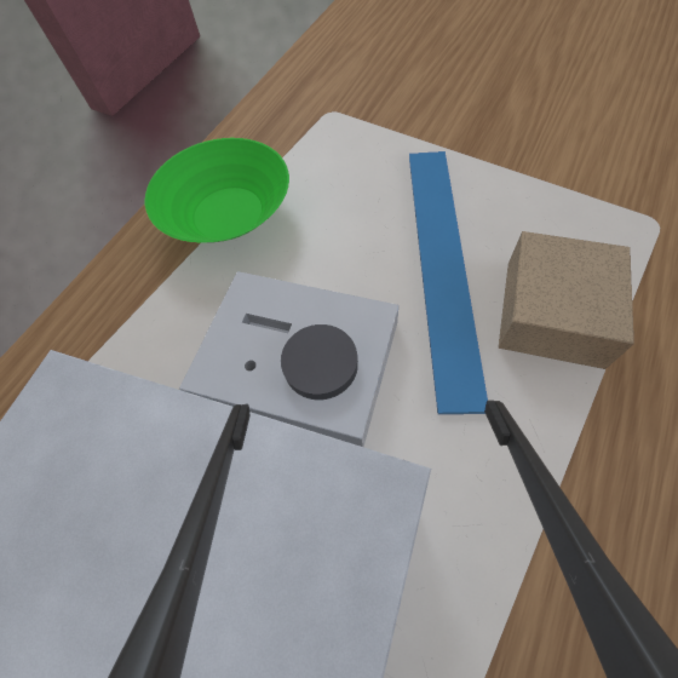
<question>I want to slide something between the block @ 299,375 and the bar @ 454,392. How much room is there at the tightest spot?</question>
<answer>approx. 2.2 cm</answer>
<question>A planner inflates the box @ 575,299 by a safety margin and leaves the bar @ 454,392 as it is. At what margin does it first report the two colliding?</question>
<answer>approx. 1.4 cm</answer>
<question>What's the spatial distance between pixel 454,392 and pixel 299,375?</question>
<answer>approx. 10.5 cm</answer>
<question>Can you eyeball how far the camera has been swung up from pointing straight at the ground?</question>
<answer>approx. 29°</answer>
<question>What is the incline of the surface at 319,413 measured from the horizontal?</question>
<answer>approx. 0°</answer>
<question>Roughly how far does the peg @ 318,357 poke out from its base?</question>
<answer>approx. 1.1 cm</answer>
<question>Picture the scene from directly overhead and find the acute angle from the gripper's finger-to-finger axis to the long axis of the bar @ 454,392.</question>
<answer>approx. 89°</answer>
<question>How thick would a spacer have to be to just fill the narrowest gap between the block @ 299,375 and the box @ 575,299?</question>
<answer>approx. 7.3 cm</answer>
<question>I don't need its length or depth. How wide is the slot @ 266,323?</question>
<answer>approx. 0.8 cm</answer>
